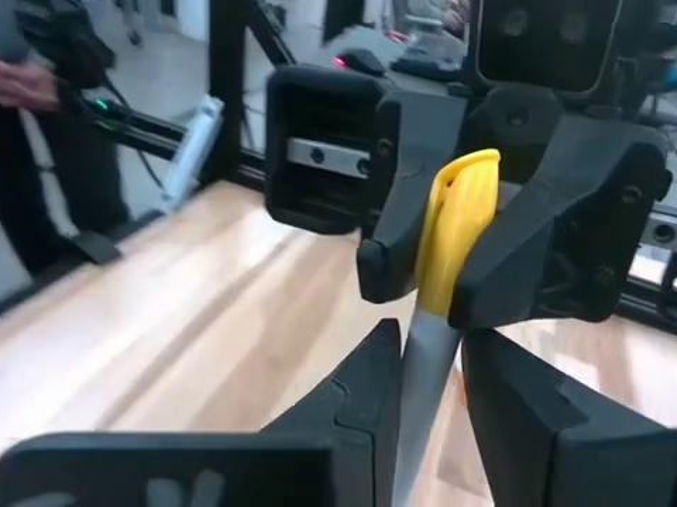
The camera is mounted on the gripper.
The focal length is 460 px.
> How far up or down in the gripper frame must the TCP shift to be aligned with the yellow marker at [461, 209]? Use inches. Round it.
Up by 1 in.
